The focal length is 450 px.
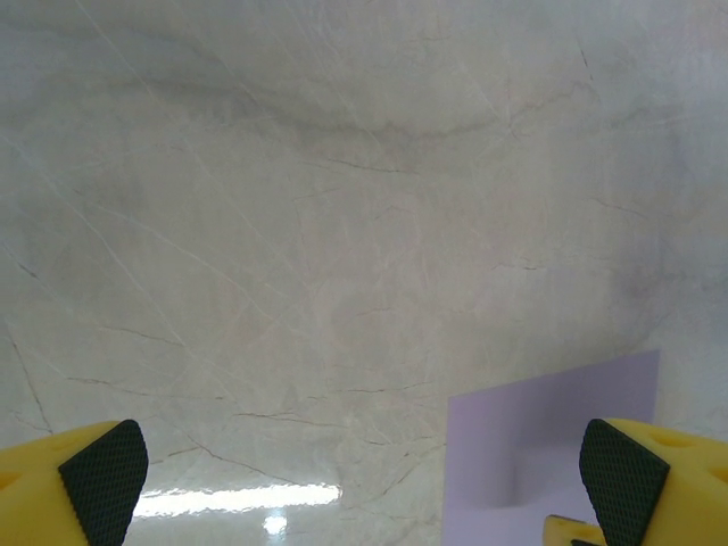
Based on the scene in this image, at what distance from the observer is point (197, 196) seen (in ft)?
0.468

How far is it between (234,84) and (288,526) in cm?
16.2

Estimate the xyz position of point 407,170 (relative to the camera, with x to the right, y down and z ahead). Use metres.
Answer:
(0.021, -0.043, 0.183)

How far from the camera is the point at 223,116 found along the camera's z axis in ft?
0.473

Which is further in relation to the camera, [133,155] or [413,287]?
[413,287]

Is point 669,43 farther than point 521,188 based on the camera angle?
Yes

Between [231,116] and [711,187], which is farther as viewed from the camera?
[711,187]

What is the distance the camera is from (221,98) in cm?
14.3

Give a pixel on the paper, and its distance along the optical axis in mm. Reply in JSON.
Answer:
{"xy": [546, 438], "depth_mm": 252}

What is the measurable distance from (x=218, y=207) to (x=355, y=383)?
0.286 feet

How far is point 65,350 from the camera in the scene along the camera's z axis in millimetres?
128

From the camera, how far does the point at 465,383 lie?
0.214m

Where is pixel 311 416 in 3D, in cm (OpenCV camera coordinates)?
(-1.8, 5.5, 17.2)

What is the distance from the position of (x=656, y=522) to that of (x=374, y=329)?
0.120m

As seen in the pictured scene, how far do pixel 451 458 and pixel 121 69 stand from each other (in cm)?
20.5

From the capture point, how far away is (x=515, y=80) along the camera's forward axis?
0.687 ft

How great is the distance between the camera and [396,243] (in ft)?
0.604

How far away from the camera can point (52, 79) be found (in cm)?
12.0
